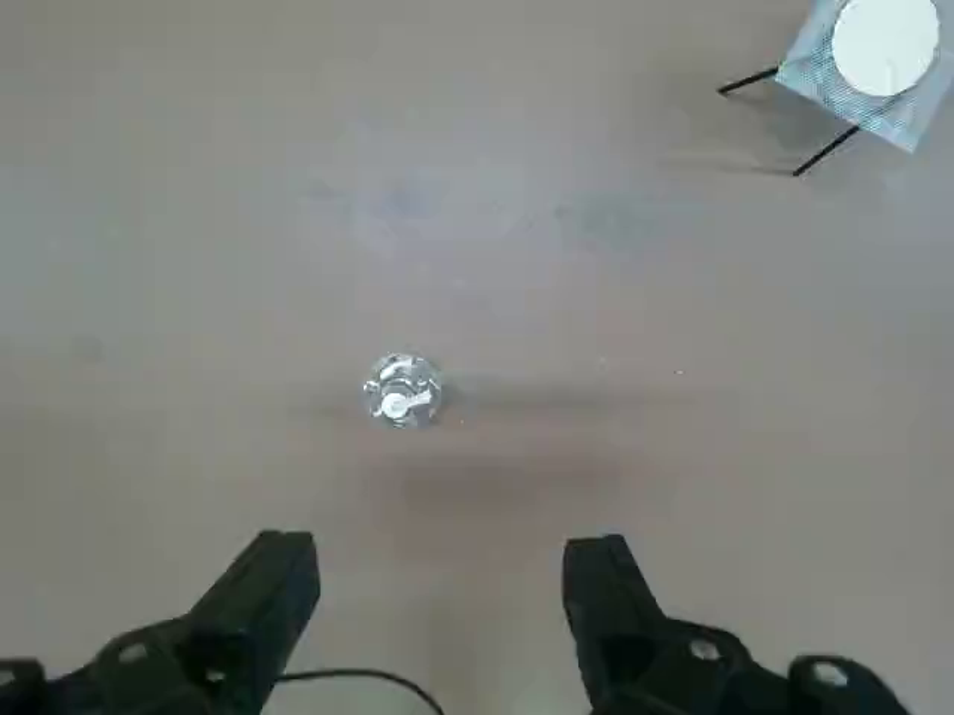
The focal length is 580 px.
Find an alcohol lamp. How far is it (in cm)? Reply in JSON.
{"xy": [403, 391], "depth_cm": 60.2}
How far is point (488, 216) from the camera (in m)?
0.584
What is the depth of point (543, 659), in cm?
65.5
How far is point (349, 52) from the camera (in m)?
0.560
